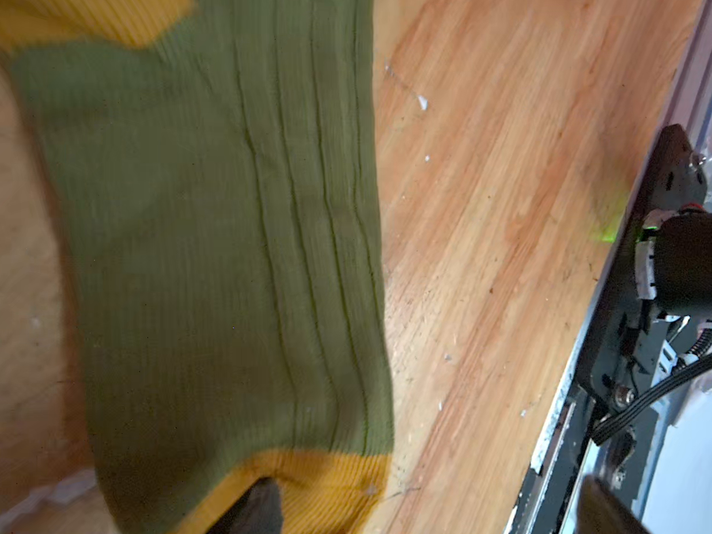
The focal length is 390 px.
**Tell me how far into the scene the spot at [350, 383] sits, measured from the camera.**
~139 millimetres

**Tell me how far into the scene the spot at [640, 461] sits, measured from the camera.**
~235 millimetres

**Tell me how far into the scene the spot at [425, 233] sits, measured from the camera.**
~160 millimetres

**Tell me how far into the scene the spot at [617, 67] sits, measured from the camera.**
~222 millimetres

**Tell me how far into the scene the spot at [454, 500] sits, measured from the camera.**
~166 millimetres

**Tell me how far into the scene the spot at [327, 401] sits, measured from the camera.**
~134 millimetres

